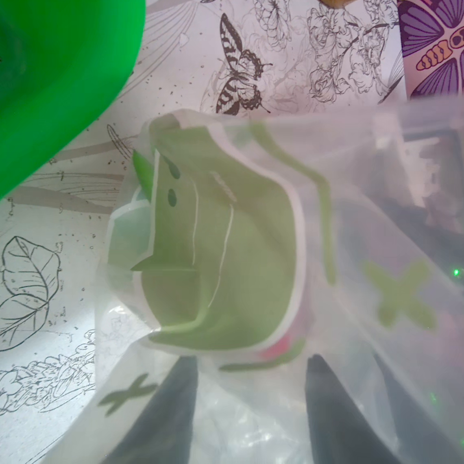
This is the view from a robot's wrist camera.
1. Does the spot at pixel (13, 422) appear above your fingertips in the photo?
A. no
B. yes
A. no
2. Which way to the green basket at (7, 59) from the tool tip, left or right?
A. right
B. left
B. left
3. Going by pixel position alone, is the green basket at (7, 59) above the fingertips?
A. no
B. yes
B. yes
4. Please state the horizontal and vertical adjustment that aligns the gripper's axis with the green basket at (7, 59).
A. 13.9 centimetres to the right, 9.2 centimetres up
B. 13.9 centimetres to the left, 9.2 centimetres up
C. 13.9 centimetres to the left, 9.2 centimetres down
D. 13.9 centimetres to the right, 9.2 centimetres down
B. 13.9 centimetres to the left, 9.2 centimetres up
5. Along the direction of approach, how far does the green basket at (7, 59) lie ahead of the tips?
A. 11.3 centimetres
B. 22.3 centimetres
A. 11.3 centimetres
